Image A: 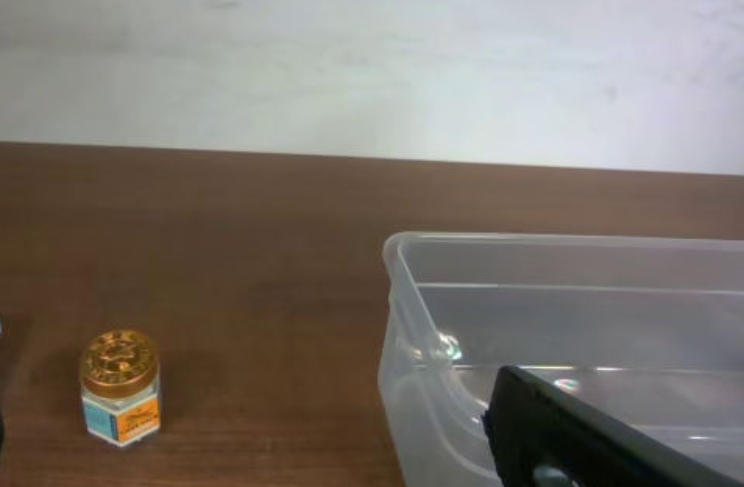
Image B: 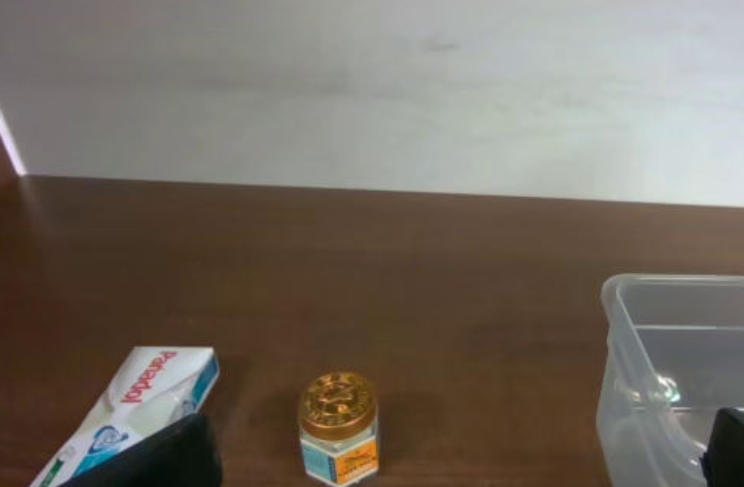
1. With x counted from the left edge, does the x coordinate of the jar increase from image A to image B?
yes
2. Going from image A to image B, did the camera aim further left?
yes
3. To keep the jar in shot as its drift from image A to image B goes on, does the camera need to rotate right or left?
right
